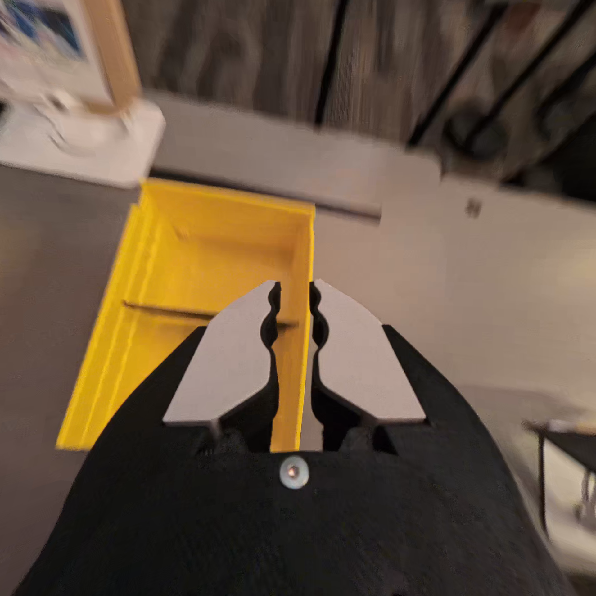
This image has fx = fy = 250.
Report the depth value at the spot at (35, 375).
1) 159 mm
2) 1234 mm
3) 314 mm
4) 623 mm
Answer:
3
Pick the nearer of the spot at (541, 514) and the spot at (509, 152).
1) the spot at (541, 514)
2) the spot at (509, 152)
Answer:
1
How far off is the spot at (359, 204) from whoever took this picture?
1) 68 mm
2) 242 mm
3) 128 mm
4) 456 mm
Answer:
4
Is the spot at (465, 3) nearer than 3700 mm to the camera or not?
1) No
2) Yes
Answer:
2
